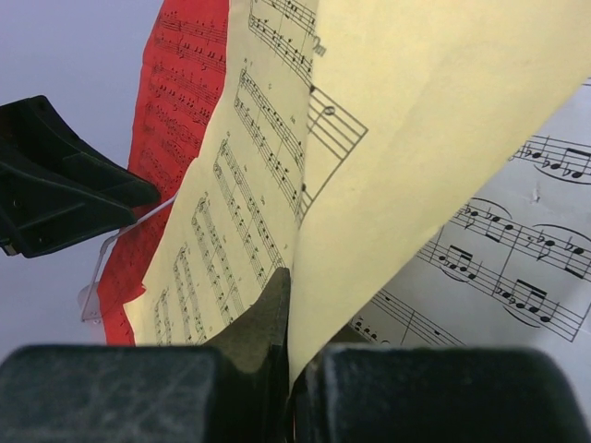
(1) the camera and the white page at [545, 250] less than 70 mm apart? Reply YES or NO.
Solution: NO
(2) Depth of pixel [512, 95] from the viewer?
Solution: 70 mm
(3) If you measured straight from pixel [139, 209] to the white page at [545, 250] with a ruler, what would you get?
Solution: 276 mm
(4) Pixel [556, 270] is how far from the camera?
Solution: 109 mm
